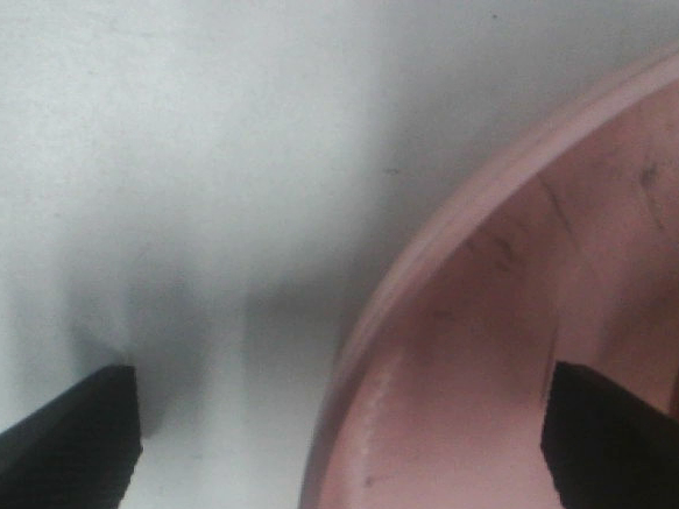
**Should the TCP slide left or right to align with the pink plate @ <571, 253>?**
right

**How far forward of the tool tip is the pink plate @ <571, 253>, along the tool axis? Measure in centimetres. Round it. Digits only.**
1

